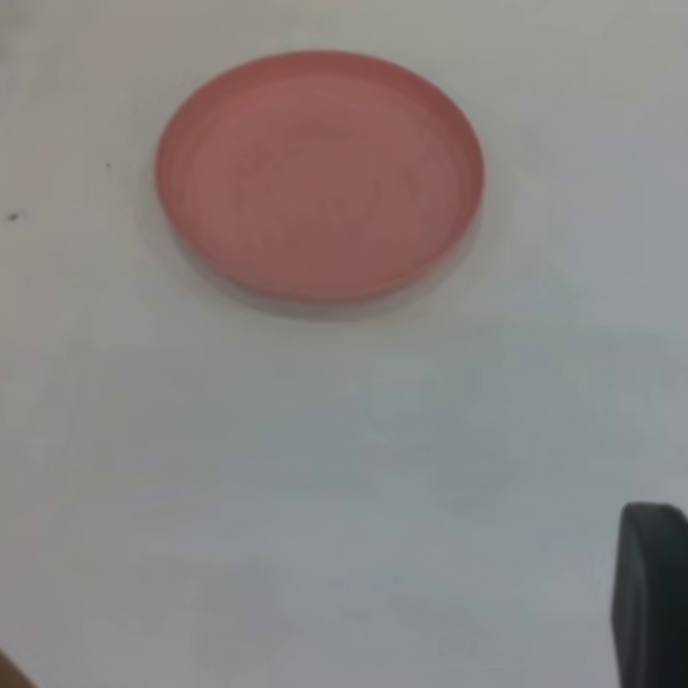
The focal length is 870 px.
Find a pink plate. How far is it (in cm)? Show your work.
Position in the image: (320, 172)
Opposite edges: (156, 177), (483, 177)
Apparent size = 483 − 156 = 327 px
Real size ≈ 20.6 cm
Depth = focal length × real size ÷ apparent size = 870 × 20.6 ÷ 327 = 54.8 cm
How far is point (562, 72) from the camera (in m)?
0.63
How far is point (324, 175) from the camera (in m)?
0.56
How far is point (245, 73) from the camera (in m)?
0.59
